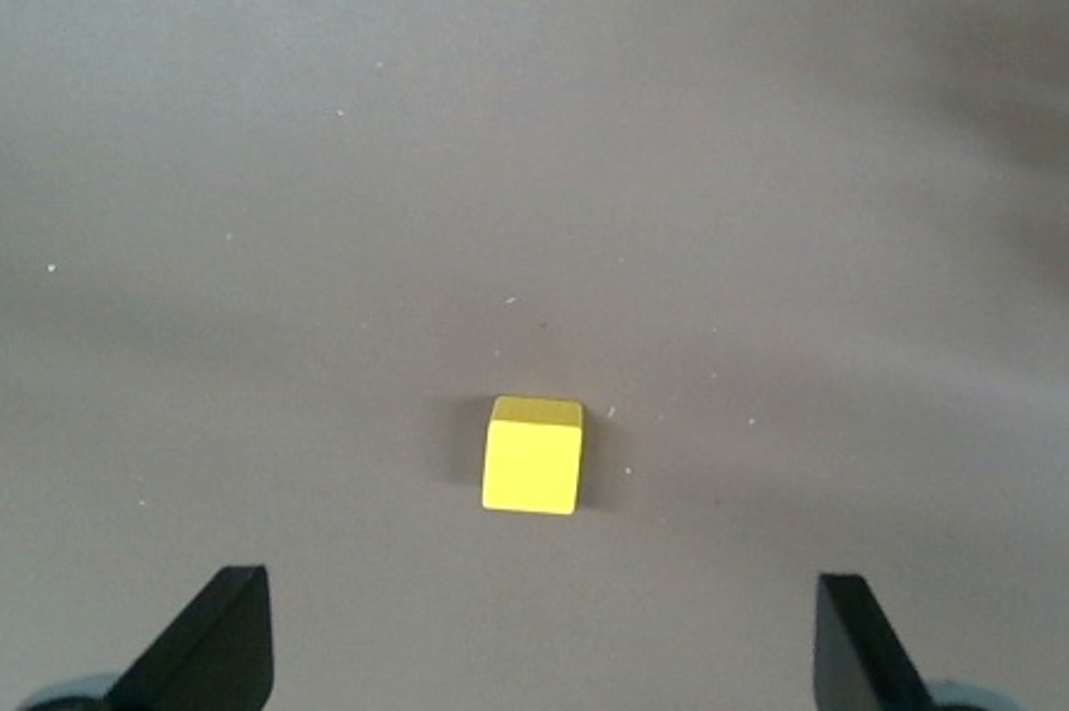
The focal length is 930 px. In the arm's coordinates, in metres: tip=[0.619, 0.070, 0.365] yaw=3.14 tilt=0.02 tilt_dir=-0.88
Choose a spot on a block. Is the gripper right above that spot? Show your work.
Block: at (534, 455)
Where the gripper would land: (598, 299)
Gap right in the image ~ -0.034 m
Gap up in the image ~ -0.077 m
Image right, in the arm's axes = (cos(yaw), sin(yaw)) = (cos(3.14), sin(3.14)) = (-1.000, 0.002)
Image up, in the arm's axes = (-sin(yaw), cos(yaw)) = (-0.002, -1.000)
Move = gap right * image right + gap up * image up = -0.034 * (-1.000, 0.002) + (-0.077) * (-0.002, -1.000) = (0.034, 0.077) m
New position = tip + move = (0.619, 0.070) + (0.034, 0.077) = (0.653, 0.147) m
Length of the move = sqrt(0.034**2 + 0.077**2) = 0.084 m
Lined up (within 0.02 m)? 0.084 >= 0.02, so no
